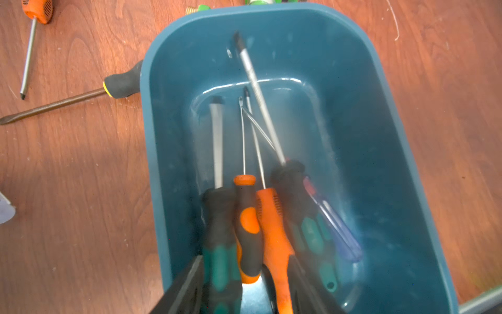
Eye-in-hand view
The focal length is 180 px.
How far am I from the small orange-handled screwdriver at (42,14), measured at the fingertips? Approximately 10.9 inches.
